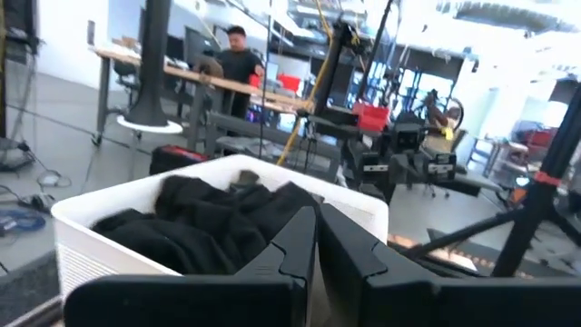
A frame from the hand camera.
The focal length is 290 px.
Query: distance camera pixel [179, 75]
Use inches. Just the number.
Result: 98.2
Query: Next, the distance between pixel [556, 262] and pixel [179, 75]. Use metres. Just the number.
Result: 3.663
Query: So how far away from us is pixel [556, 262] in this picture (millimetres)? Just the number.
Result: 2560
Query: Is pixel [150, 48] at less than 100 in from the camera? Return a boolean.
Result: True
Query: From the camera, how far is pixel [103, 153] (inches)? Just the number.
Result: 109.2
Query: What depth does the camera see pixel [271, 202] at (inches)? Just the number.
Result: 15.2
